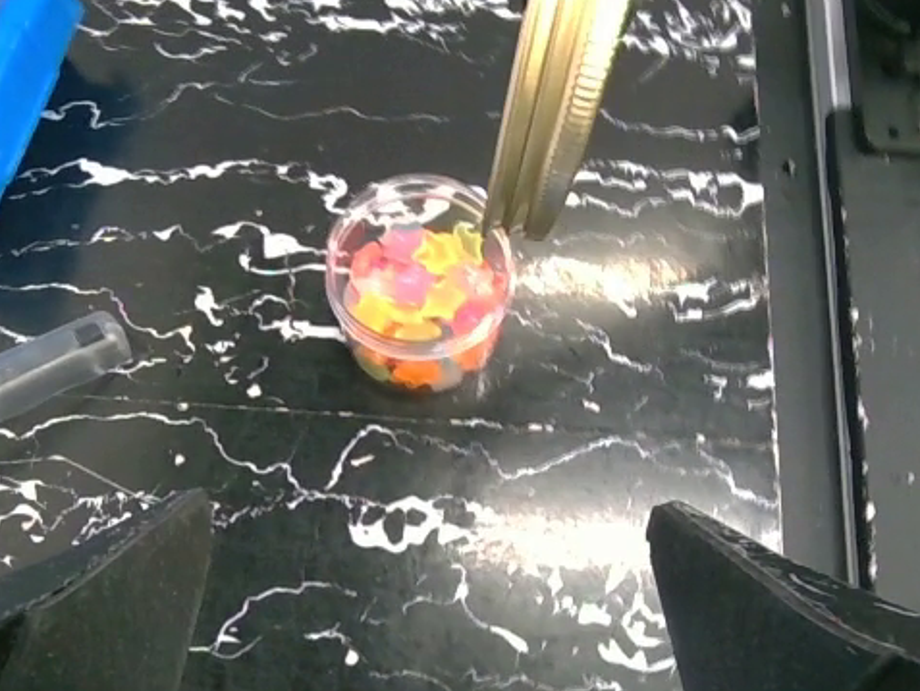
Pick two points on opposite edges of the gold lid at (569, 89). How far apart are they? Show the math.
Real size ≈ 1.8 cm
Edges: (513, 69), (600, 100)
Size in pixels = √((600 − 513)² + (100 − 69)²) = 92 px
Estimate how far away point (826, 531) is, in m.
0.355
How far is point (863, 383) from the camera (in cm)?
36.9
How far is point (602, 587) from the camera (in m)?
0.346
